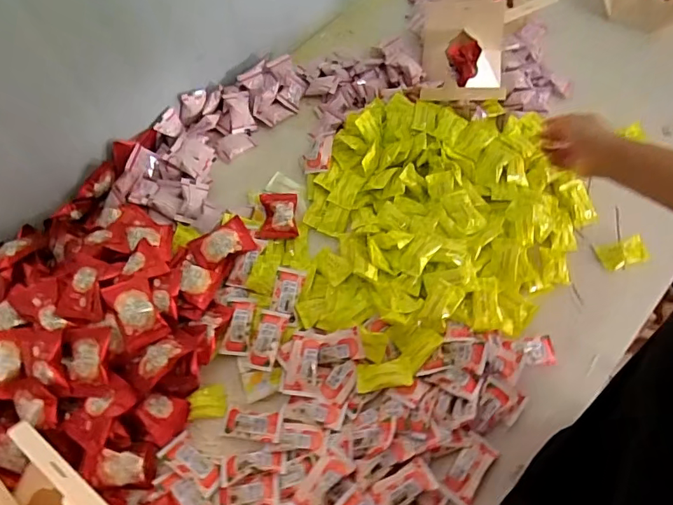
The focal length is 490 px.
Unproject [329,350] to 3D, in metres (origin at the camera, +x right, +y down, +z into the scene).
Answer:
(-0.008, 0.119, 0.598)

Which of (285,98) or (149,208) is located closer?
(149,208)

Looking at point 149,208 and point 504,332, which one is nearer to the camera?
point 504,332

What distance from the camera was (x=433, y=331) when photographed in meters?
0.599

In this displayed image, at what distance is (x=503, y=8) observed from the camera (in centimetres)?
79.6

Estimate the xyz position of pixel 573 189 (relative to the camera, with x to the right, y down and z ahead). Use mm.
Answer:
(338, -90, 699)

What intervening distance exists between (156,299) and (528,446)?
47.0cm

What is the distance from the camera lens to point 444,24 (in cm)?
78.6

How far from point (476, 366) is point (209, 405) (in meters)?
0.322

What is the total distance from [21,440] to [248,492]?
0.762 ft

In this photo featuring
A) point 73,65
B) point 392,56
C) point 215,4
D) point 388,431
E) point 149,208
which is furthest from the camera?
point 215,4

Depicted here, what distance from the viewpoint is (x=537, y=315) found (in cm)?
62.5

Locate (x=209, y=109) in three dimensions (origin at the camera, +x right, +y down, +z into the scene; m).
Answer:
(-0.197, -0.222, 0.762)

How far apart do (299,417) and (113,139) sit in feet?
1.519

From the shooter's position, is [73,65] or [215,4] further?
[215,4]

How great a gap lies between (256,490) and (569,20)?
0.880m

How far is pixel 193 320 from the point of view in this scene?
612mm

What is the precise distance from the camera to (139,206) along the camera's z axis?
27.31 inches

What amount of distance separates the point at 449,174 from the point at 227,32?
638mm

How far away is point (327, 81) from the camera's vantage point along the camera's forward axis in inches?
31.10

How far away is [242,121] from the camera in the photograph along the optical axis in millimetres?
782

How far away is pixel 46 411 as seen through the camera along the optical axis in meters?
0.555

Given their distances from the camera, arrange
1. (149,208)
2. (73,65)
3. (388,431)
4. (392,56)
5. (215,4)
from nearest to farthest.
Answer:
(388,431), (73,65), (149,208), (392,56), (215,4)
